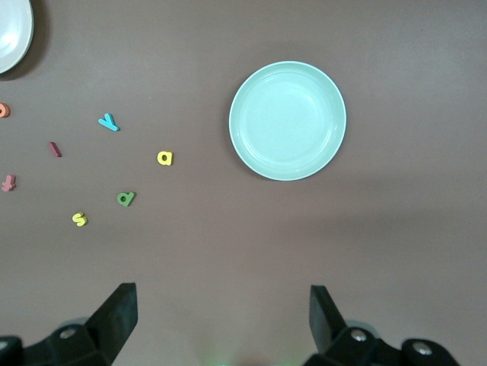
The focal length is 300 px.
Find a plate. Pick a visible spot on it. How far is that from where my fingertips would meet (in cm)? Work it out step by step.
Where the fingertips would meet: at (226, 291), depth: about 16.4 cm
Plate: at (288, 114), depth: about 51.6 cm
Ahead = object depth - fingertip depth = 51.6 - 16.4 = 35.2 cm
Right of the fingertips: about 8.5 cm
Down from the fingertips: about -18.1 cm
Total distance = sqrt(ahead^2 + right^2 + down^2) = sqrt(35.2^2 + 8.5^2 + (-18.1)^2) = 40.5 cm
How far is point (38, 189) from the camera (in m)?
0.554
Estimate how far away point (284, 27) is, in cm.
48.6
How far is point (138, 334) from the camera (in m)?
0.633
